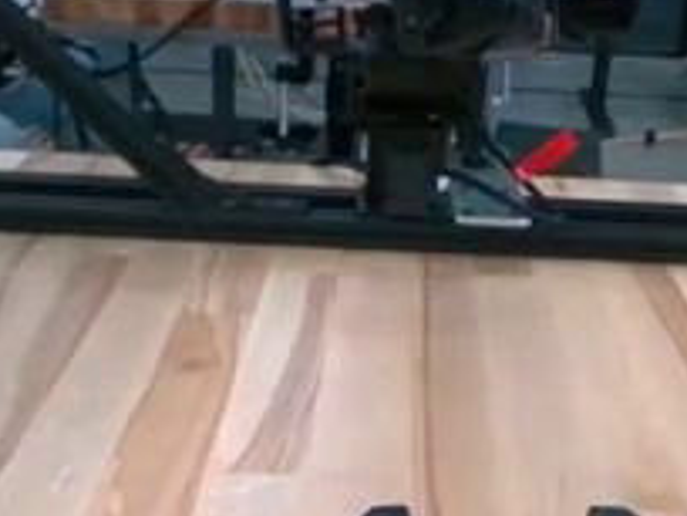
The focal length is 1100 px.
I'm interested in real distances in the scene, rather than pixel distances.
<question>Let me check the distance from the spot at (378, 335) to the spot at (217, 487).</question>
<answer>~6.8 inches</answer>
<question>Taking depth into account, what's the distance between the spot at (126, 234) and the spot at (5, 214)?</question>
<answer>~3.2 inches</answer>
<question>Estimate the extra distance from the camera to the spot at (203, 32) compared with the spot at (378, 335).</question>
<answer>~42.8 inches</answer>
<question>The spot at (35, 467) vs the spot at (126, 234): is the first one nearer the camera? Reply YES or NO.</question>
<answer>YES</answer>
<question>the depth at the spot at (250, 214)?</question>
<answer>~29.4 inches</answer>
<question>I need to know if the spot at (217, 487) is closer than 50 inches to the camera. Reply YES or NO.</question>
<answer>YES</answer>
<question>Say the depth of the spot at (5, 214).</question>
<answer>~29.5 inches</answer>
